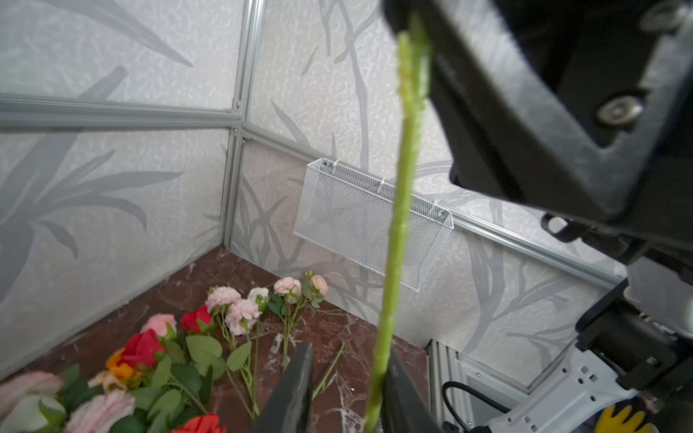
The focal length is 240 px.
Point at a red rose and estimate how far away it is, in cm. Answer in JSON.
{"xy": [143, 346], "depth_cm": 39.7}
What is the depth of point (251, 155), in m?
0.718
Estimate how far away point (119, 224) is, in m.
0.497
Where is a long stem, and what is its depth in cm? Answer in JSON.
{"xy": [412, 39], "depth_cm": 5.4}
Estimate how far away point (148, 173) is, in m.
0.515
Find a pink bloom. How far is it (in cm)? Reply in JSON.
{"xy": [104, 409], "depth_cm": 33.0}
